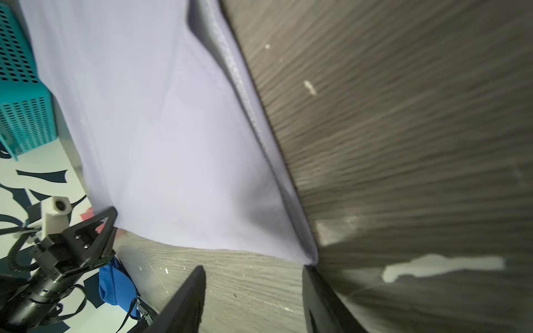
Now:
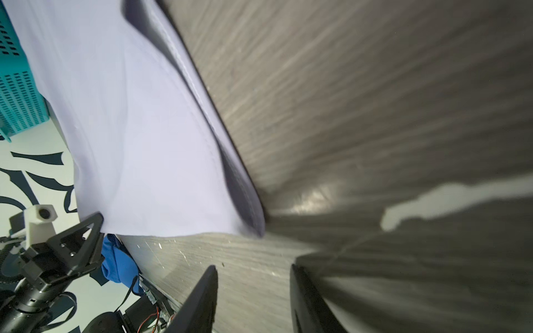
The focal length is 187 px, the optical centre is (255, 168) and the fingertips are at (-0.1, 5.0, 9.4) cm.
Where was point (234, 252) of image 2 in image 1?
[247, 285]
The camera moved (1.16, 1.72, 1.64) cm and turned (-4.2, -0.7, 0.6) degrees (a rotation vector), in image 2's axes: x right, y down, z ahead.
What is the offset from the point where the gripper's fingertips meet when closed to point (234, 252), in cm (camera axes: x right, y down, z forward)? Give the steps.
Same point in image 1: (247, 285)
Lens distortion: small
Without the rotation = (247, 285) rotated by (4.2, 0.7, -0.6) degrees = (251, 267)
Parallax in x = 251 − 234 = 17 px
Pixels from centre = 251 − 255 = -4 px
Depth = (focal length × move right − pixels from centre × move ahead) ÷ parallax = (187 × 1.16 − (-4) × 1.64) ÷ 17 = (216.92 − (-6.56)) ÷ 17 = 223.48 ÷ 17 = 13.1 cm
Right of the camera ≈ -1.5 cm
Down from the camera ≈ 5.6 cm
From the fingertips = (right, down, depth) − fingertips = (-1.5, 5.6, 13.1) − (-0.1, 5.0, 9.4) = (-1.4, 0.6, 3.7) cm
Would closing now pinch that exact spot? no
